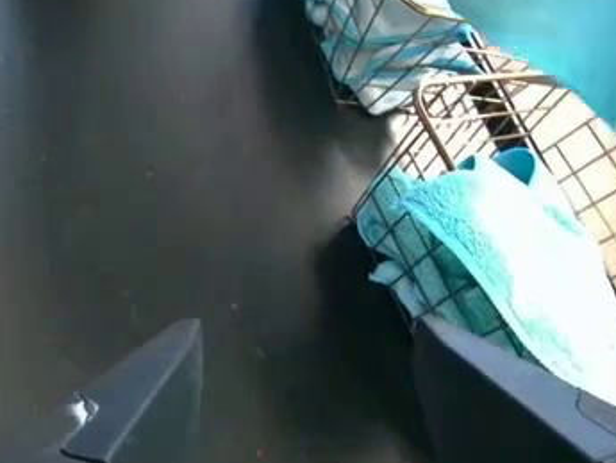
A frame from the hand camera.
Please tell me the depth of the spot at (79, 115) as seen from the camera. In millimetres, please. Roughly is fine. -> About 366 millimetres
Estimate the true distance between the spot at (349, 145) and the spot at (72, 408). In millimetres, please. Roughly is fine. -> About 415 millimetres
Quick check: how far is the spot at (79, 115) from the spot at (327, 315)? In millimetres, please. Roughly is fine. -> About 205 millimetres
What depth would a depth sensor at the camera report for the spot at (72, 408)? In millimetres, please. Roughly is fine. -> About 68 millimetres
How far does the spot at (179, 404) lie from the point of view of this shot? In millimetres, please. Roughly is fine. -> About 83 millimetres
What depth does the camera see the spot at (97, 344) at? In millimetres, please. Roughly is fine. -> About 303 millimetres
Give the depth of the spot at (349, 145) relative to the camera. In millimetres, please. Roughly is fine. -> About 469 millimetres
